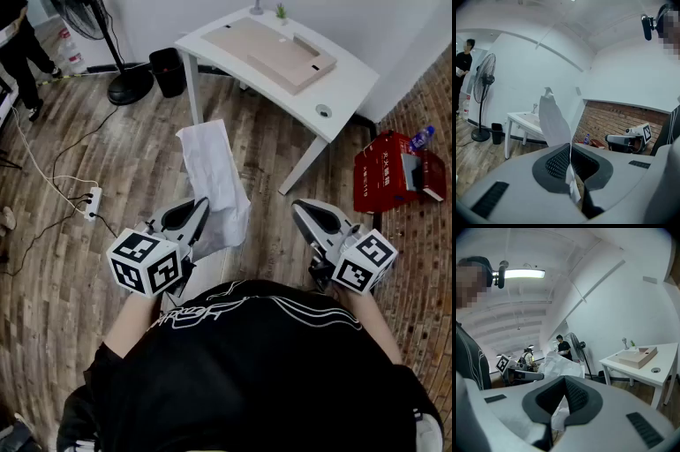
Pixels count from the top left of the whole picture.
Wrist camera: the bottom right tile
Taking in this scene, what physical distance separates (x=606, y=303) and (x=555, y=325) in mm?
2292

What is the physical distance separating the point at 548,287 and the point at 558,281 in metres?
0.519

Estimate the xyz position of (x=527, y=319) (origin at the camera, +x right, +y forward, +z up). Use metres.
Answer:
(-2.472, 3.597, 1.284)

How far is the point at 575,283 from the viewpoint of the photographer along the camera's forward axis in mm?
1515

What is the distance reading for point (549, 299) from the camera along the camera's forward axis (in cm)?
268.3

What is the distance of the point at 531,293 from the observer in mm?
2156

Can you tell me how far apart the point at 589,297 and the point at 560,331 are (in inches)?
82.78

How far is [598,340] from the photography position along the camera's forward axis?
143.0 centimetres

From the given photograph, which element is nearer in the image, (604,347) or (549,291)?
(604,347)

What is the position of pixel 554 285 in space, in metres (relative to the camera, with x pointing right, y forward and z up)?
(-0.451, 1.896, 1.903)

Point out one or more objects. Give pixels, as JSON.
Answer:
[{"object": "paper", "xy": [559, 366]}]

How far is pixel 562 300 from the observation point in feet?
7.032

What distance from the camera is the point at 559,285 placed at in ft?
6.775

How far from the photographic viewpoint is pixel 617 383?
1.080 meters

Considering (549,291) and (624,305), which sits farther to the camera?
(549,291)

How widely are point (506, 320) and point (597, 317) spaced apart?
13.784ft

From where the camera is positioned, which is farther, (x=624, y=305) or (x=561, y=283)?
(x=561, y=283)

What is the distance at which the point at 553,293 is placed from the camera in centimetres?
254.6
